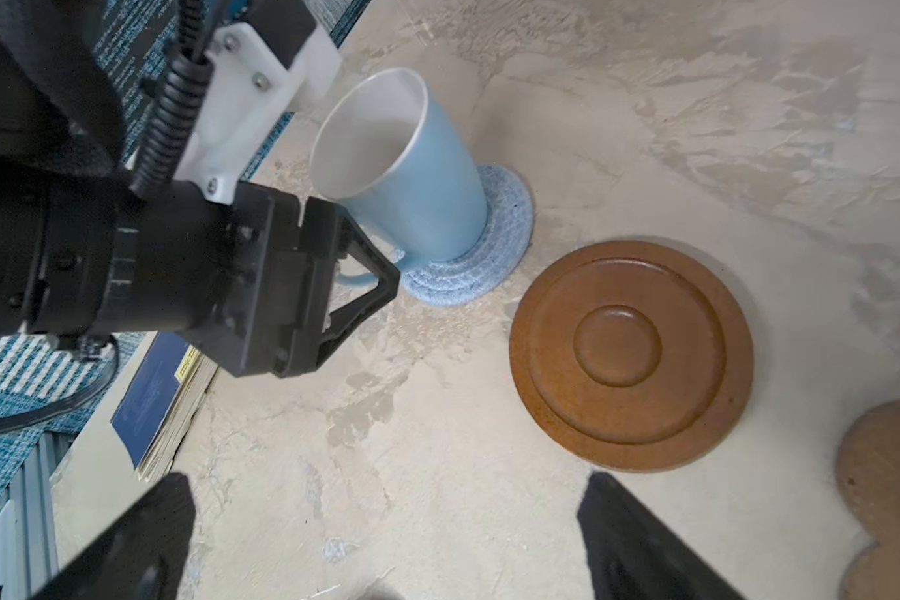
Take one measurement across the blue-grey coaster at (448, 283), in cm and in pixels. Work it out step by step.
Actual size ≈ 9.9 cm
Edges: (435, 304), (522, 181)
Apparent size = √((522 − 435)² + (304 − 181)²) = 151 px
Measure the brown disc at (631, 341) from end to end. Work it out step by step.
Actual size ≈ 10.8 cm
Edges: (631, 240), (631, 471)
Apparent size = 471 − 240 = 231 px
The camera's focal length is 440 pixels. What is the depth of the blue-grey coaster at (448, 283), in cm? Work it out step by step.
Distance from the camera = focal length × actual size / apparent size = 440 × 9.9 / 151 = 28.8 cm
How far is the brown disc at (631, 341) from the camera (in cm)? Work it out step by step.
Distance from the camera = focal length × actual size / apparent size = 440 × 10.8 / 231 = 20.6 cm
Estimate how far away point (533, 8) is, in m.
0.380
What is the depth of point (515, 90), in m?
0.351
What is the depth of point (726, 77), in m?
0.259
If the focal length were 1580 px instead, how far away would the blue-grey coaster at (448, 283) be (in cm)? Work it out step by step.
Distance from the camera = focal length × actual size / apparent size = 1580 × 9.9 / 151 = 103.6 cm
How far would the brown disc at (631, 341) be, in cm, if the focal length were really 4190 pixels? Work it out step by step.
Distance from the camera = focal length × actual size / apparent size = 4190 × 10.8 / 231 = 195.9 cm
